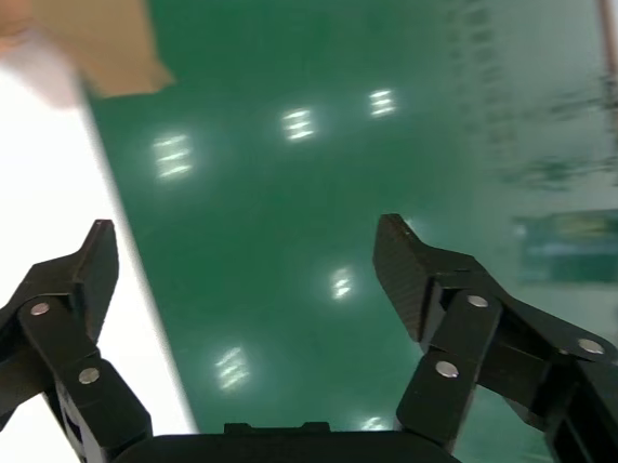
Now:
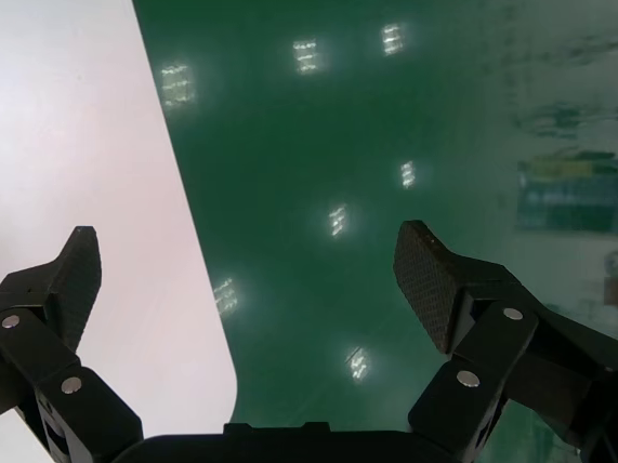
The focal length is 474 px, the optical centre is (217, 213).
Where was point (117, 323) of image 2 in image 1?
out of view
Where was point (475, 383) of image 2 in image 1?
on the gripper
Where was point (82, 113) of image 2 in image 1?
hidden
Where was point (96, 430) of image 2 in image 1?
on the gripper
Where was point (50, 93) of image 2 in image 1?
hidden
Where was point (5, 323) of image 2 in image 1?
on the gripper
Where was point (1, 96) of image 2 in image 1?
out of view
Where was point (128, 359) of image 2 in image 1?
out of view
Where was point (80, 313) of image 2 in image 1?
on the gripper
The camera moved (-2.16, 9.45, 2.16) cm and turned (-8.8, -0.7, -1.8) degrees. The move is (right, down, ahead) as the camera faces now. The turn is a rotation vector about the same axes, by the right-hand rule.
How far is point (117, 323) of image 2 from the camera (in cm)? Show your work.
Same point in image 1: out of view, so can't triangulate
Depth by eye ≈ 33.2 cm
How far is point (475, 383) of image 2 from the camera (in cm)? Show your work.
Same point in image 1: it moves with the camera, so can't triangulate
Depth by eye ≈ 7.9 cm
